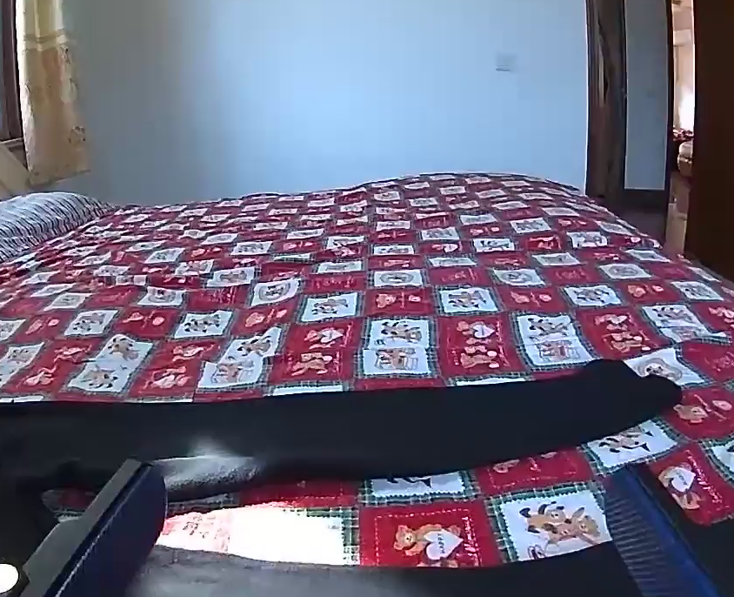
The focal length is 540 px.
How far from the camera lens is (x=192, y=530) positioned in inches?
15.17

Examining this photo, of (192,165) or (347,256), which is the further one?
(192,165)

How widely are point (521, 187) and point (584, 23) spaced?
1703mm

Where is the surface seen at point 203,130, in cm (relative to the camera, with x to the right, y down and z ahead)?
(-83.3, -85.2, 252.0)

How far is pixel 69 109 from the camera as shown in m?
1.954

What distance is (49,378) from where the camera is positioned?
61.7 centimetres

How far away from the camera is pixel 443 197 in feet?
4.944

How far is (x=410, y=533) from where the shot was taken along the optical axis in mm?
376

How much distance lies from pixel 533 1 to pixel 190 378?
269.1 cm

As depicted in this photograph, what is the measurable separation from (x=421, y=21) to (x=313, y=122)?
0.760 meters

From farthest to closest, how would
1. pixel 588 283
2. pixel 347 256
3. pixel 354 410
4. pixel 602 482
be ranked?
pixel 347 256
pixel 588 283
pixel 354 410
pixel 602 482

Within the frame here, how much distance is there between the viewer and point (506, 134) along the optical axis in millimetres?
2657

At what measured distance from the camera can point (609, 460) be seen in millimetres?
424

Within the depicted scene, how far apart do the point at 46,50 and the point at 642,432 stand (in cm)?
250.2

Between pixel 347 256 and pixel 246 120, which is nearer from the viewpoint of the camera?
pixel 347 256

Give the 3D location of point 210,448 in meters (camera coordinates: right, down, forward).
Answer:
(-0.146, 0.138, 0.465)

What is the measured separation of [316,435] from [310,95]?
234.6 cm

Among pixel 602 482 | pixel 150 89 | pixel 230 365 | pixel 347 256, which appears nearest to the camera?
pixel 602 482

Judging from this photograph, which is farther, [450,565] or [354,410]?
[354,410]

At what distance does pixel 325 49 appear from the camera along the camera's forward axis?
2.449 meters

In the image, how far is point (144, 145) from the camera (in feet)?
8.225

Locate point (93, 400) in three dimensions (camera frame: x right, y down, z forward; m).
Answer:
(-0.331, 0.122, 0.576)

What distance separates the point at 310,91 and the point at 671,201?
3020mm
